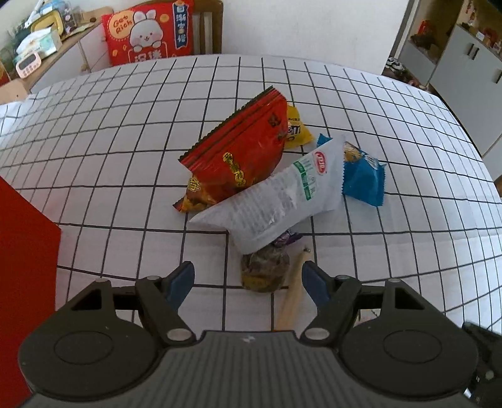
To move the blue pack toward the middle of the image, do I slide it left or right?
Left.
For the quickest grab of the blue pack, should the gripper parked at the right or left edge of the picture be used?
Right.
